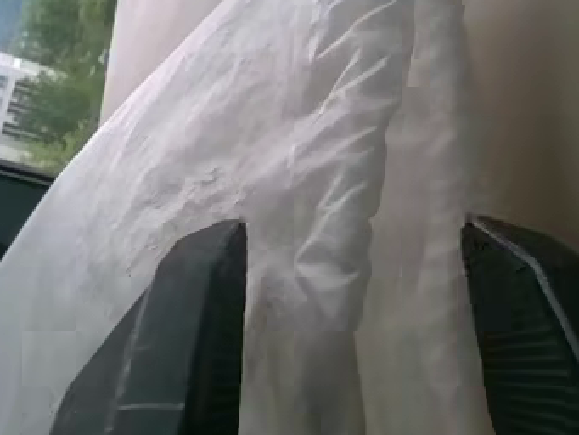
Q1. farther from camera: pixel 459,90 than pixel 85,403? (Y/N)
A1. Y

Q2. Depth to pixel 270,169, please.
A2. around 11.6 cm

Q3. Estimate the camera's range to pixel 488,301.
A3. around 8.9 cm

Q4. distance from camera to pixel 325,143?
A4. around 10.8 cm

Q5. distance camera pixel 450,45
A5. around 11.7 cm

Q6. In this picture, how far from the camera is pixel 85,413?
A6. around 6.5 cm

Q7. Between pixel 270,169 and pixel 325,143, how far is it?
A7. around 1.3 cm

